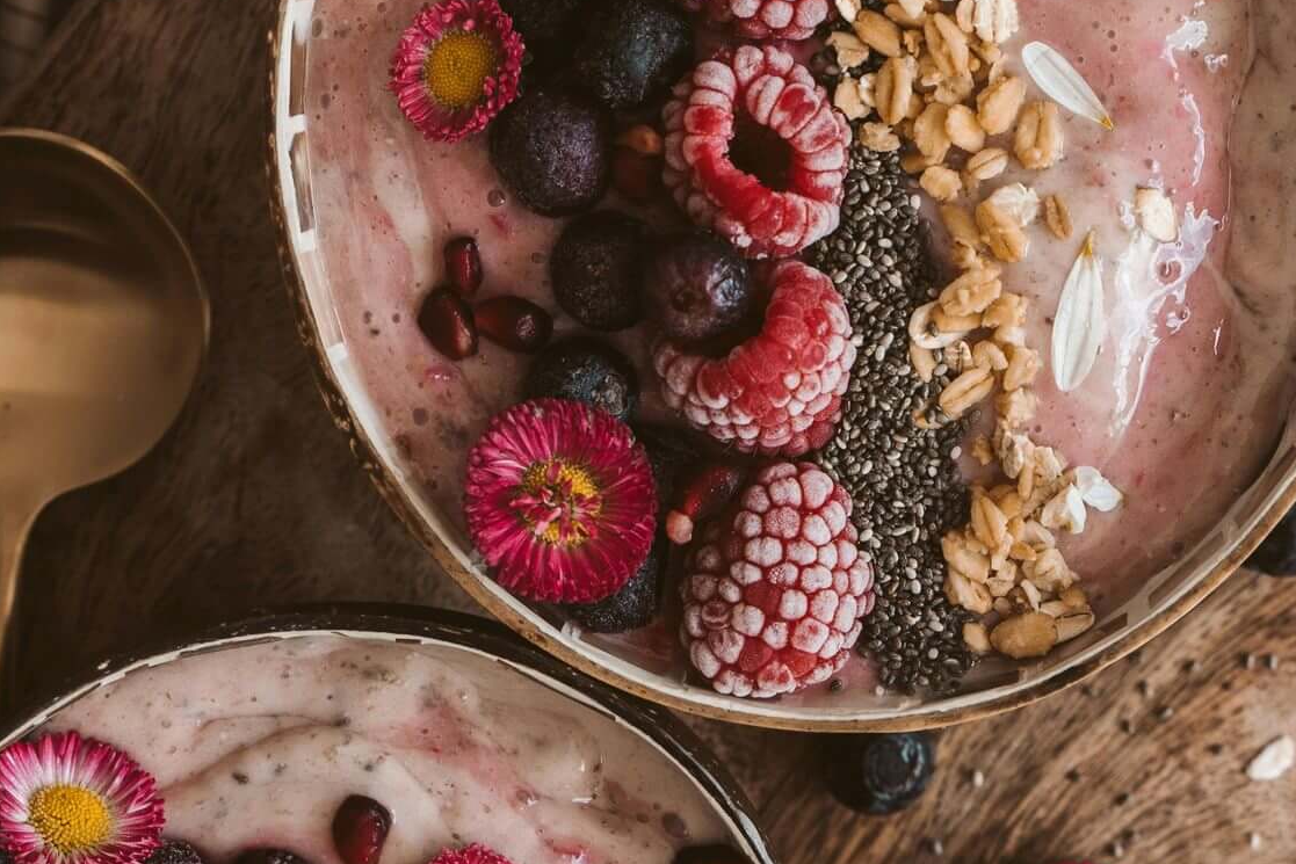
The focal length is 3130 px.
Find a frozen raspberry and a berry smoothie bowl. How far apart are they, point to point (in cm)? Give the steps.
Frozen raspberry: pixel (777, 586), depth ~ 34.1 cm
Berry smoothie bowl: pixel (837, 147), depth ~ 34.3 cm
Gap across the image ~ 4.8 cm
Depth gap = 34.3 - 34.1 = 0.2 cm
Total distance = sqrt(gap across the image**2 + depth gap**2) = sqrt(4.8**2 + 0.2**2) = 4.8 cm
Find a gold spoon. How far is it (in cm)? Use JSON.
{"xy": [6, 405], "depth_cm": 38.4}
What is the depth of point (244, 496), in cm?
39.3
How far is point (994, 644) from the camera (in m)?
0.359
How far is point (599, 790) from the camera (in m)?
0.367
